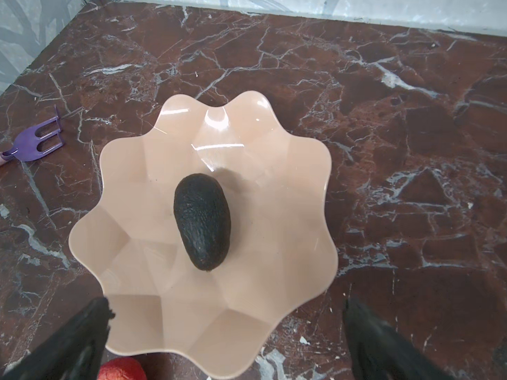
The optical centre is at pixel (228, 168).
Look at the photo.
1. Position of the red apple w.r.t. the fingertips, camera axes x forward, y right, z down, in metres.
(0.103, -0.082, 0.103)
